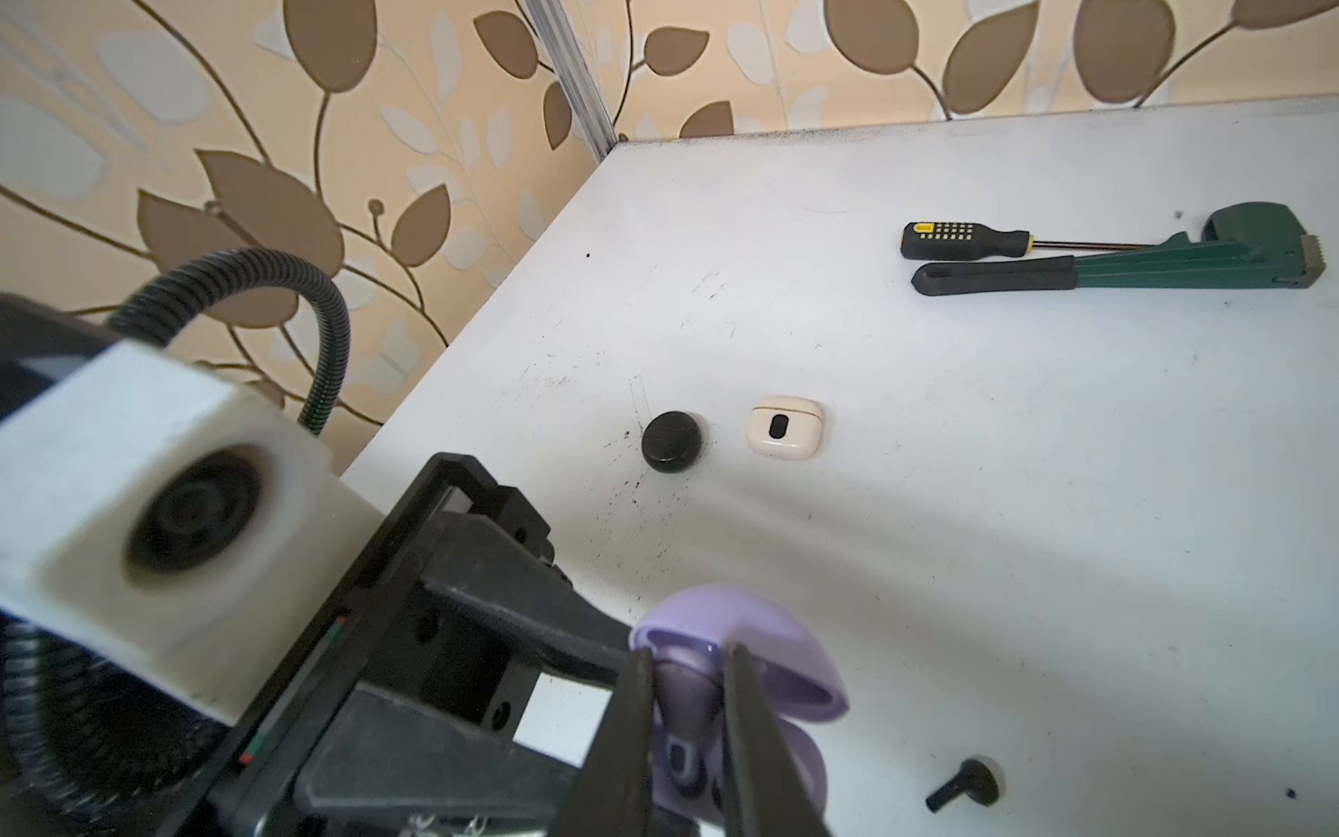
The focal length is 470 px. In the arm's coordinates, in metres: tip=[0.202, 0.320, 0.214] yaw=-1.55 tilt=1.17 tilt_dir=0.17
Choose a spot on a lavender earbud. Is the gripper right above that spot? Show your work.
Lavender earbud: at (684, 696)
Where the gripper would land: (807, 754)
Offset right in the image ≈ 0.000 m
Offset up in the image ≈ -0.004 m
Image right, in the arm's axes = (cos(yaw), sin(yaw)) = (cos(-1.55), sin(-1.55)) = (0.021, -1.000)
Image up, in the arm's axes = (-sin(yaw), cos(yaw)) = (1.000, 0.021)
Move = offset right × image right + offset up × image up = 0.000 × (0.021, -1.000) + (-0.004) × (1.000, 0.021) = (-0.004, 0.000) m
Goal = tip + move = (0.202, 0.320) + (-0.004, 0.000) = (0.198, 0.320) m
Distance to move = √((-0.004)² + 0.000²) = 0.004 m
Lined up (within 0.02 m)? 0.004 < 0.02, so yes
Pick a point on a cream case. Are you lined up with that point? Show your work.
Cream case: at (785, 426)
Where the gripper would land: (807, 754)
Offset right in the image ≈ 0.019 m (measured in the arm's xy plane; from this camera angle, the point appears left of the landing spot)
Offset up in the image ≈ 0.179 m
Image right, in the arm's axes = (cos(yaw), sin(yaw)) = (cos(-1.55), sin(-1.55)) = (0.021, -1.000)
Image up, in the arm's axes = (-sin(yaw), cos(yaw)) = (1.000, 0.021)
Move = offset right × image right + offset up × image up = 0.019 × (0.021, -1.000) + 0.179 × (1.000, 0.021) = (0.179, -0.015) m
Goal = tip + move = (0.202, 0.320) + (0.179, -0.015) = (0.381, 0.305) m
Distance to move = √(0.179² + (-0.015)²) = 0.180 m
Lined up (within 0.02 m)? 0.180 ≥ 0.02, so no
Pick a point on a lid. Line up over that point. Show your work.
Lid: at (768, 653)
Where the gripper would land: (807, 754)
Offset right in the image ≈ 0.017 m (measured in the arm's xy plane; from this camera angle, the point appears left of the landing spot)
Offset up in the image ≈ 0.003 m
Image right, in the arm's axes = (cos(yaw), sin(yaw)) = (cos(-1.55), sin(-1.55)) = (0.021, -1.000)
Image up, in the arm's axes = (-sin(yaw), cos(yaw)) = (1.000, 0.021)
Move = offset right × image right + offset up × image up = 0.017 × (0.021, -1.000) + 0.003 × (1.000, 0.021) = (0.003, -0.017) m
Goal = tip + move = (0.202, 0.320) + (0.003, -0.017) = (0.205, 0.303) m
Distance to move = √(0.003² + (-0.017)²) = 0.017 m
Lined up already (within 0.02 m)? 0.017 < 0.02, so yes
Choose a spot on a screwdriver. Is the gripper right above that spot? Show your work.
Screwdriver: at (963, 239)
Where the gripper would land: (807, 754)
Offset right in the image ≈ 0.179 m
Offset up in the image ≈ 0.309 m
Image right, in the arm's axes = (cos(yaw), sin(yaw)) = (cos(-1.55), sin(-1.55)) = (0.021, -1.000)
Image up, in the arm's axes = (-sin(yaw), cos(yaw)) = (1.000, 0.021)
Move = offset right × image right + offset up × image up = 0.179 × (0.021, -1.000) + 0.309 × (1.000, 0.021) = (0.313, -0.173) m
Goal = tip + move = (0.202, 0.320) + (0.313, -0.173) = (0.515, 0.147) m
Distance to move = √(0.313² + (-0.173)²) = 0.358 m
Lined up (within 0.02 m)? 0.358 ≥ 0.02, so no
